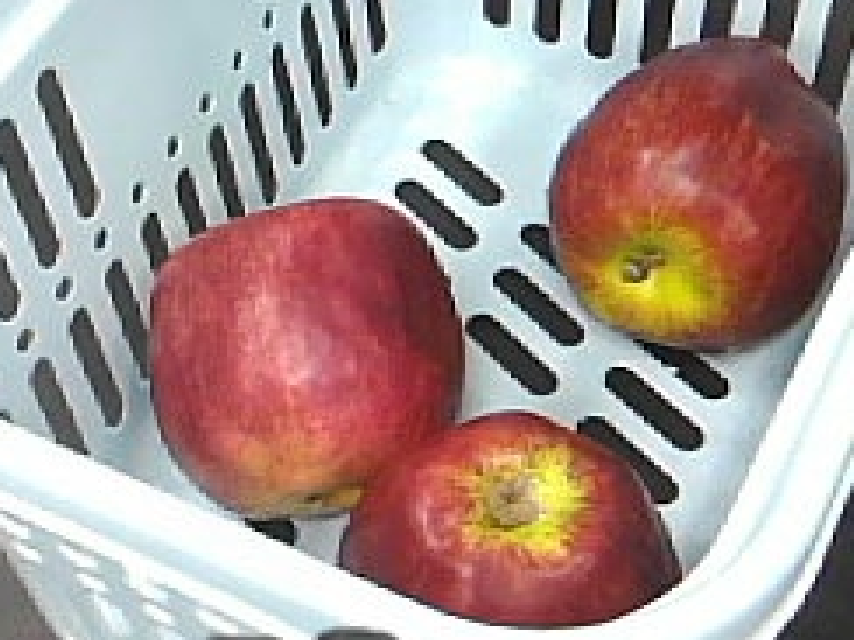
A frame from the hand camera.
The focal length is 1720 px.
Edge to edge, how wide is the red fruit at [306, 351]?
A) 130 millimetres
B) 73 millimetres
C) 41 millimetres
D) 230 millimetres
B
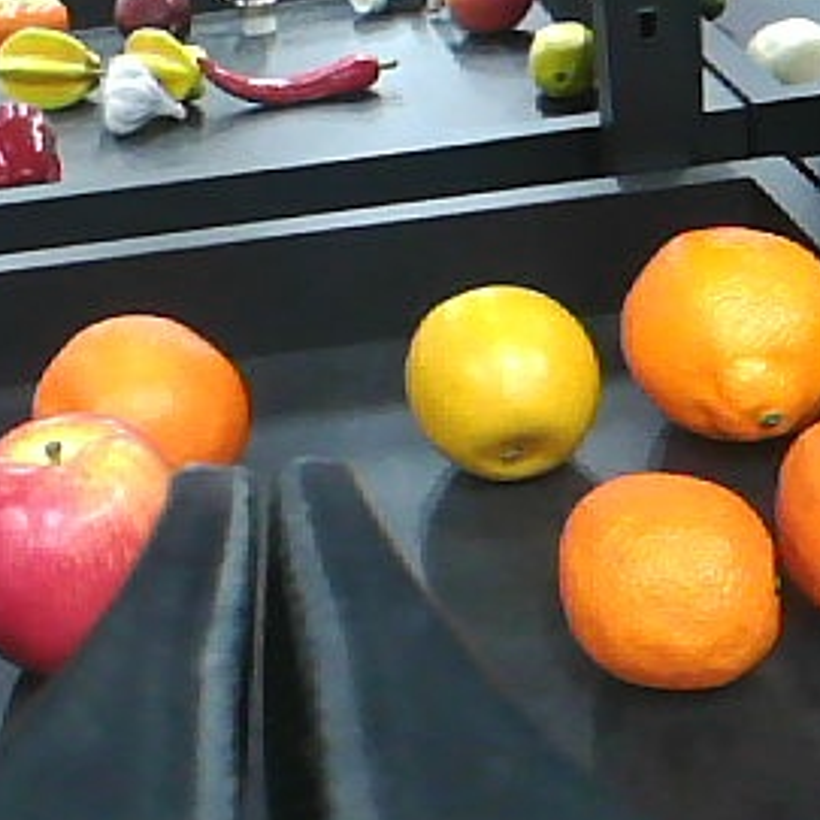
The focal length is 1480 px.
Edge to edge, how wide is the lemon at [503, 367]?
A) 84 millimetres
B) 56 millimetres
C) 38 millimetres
A
